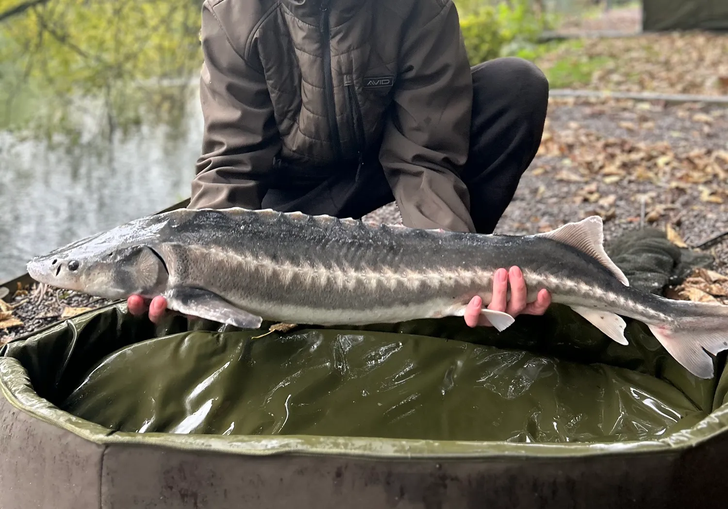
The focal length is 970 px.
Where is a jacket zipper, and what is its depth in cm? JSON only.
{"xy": [356, 122], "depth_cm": 155.0}
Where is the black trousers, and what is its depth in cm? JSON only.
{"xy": [486, 158], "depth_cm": 167.9}
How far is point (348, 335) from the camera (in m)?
1.591
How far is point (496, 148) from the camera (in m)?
1.668
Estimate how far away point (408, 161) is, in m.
1.579
